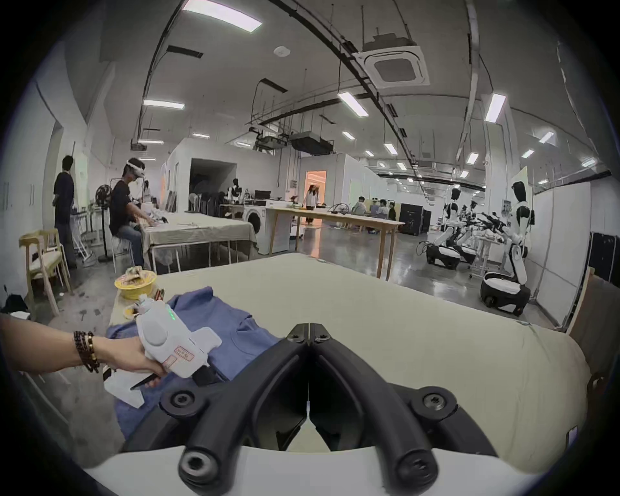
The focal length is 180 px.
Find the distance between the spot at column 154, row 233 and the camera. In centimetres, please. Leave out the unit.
115.6
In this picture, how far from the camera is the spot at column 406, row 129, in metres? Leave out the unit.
6.350
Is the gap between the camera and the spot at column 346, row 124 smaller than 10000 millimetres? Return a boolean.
true
